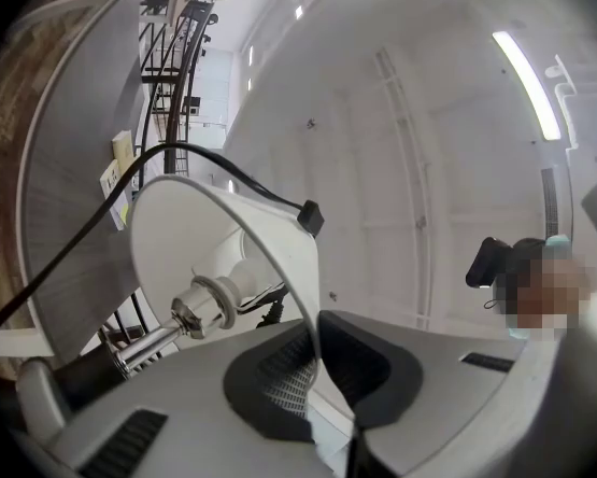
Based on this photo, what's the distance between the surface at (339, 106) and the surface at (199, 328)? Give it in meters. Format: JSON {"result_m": 3.28}
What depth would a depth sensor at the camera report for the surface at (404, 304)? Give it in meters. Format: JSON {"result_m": 2.10}
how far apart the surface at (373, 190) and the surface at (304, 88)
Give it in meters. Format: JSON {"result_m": 2.56}
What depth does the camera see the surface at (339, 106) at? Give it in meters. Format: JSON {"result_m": 2.25}
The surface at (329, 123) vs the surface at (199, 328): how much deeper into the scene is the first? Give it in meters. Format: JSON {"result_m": 2.31}
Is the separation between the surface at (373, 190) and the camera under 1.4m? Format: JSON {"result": false}
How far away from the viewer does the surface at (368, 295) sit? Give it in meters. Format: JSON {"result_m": 2.61}
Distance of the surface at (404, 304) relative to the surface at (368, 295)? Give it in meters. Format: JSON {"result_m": 0.65}
